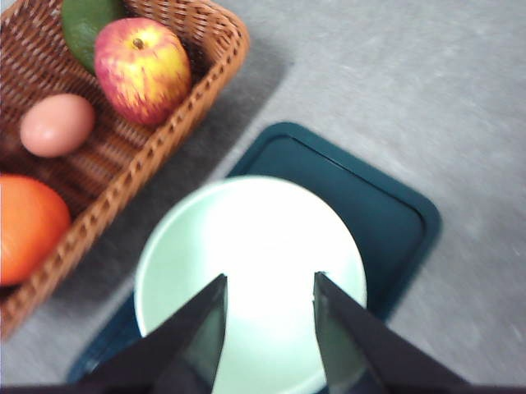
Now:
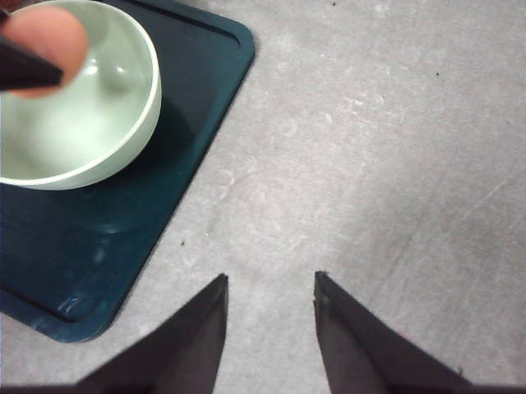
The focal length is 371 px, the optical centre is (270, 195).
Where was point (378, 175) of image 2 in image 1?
out of view
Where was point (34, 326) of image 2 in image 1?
out of view
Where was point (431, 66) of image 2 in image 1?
out of view
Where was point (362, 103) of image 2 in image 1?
out of view
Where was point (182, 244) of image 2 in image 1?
out of view
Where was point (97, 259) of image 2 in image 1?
out of view
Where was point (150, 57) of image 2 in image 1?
[364, 284]
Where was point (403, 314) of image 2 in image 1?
out of view
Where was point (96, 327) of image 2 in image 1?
out of view
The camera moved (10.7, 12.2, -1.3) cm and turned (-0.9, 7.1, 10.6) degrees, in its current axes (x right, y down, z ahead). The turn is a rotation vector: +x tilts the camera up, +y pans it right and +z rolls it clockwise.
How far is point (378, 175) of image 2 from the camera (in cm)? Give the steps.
Match in image 1: out of view, so can't triangulate
Depth by eye ≈ 27.3 cm
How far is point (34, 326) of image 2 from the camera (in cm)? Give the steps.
Match in image 1: out of view, so can't triangulate
Depth by eye ≈ 23.6 cm
